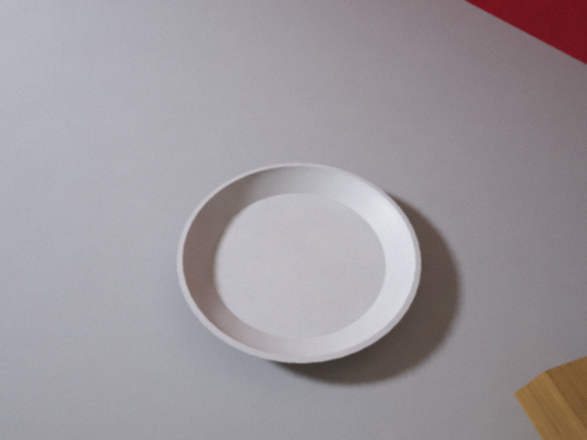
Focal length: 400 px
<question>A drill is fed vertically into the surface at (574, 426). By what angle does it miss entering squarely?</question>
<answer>Approx. 90 deg</answer>
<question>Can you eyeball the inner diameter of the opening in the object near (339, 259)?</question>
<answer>Approx. 15 cm</answer>
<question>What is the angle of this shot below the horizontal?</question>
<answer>Approx. 50 deg</answer>
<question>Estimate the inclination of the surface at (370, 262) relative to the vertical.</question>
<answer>Approx. 90 deg</answer>
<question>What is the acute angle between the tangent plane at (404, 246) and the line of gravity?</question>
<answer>Approx. 47 deg</answer>
